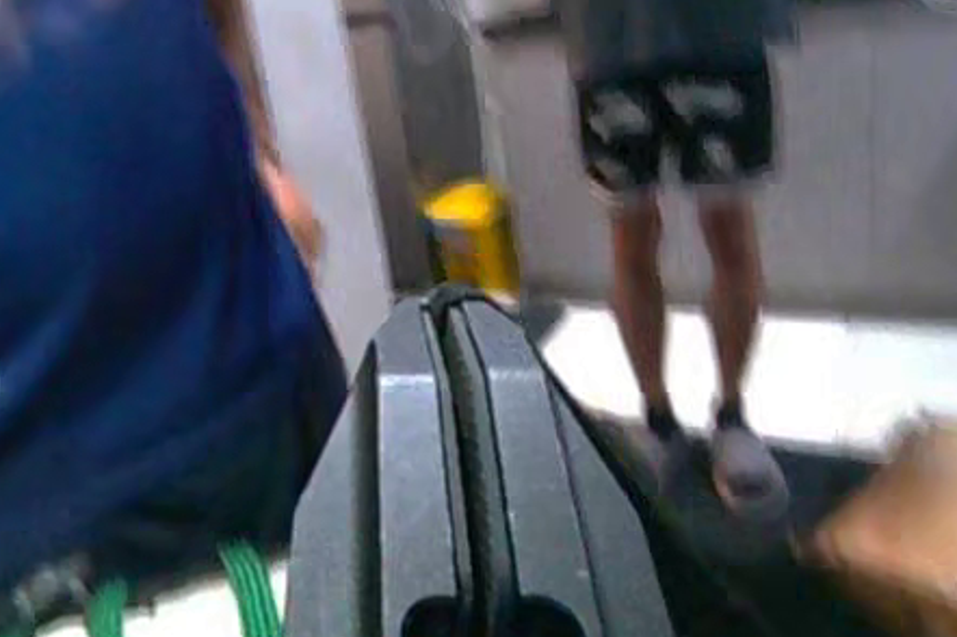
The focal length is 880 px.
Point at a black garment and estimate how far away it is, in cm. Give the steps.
Position in the image: (704, 120)
Endpoints: (581, 141), (773, 122)
Apparent span = √((773 - 581)² + (141 - 122)²) = 193 px
Physical span ≈ 24.4 cm
Distance = focal length × physical span / apparent span = 880 × 24.4 / 193 = 111.3 cm
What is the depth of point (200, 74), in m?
0.49
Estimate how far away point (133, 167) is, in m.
0.46
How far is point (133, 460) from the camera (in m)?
0.47
